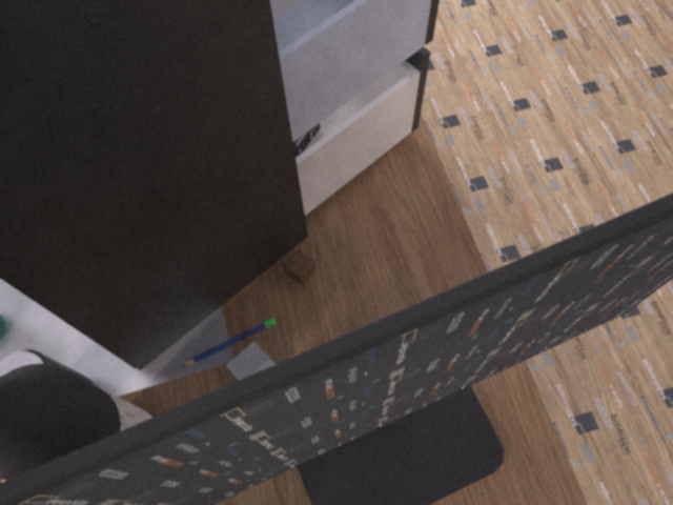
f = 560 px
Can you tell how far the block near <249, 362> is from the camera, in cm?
66.5
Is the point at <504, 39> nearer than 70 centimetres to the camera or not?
no
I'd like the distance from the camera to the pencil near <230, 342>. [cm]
68.9
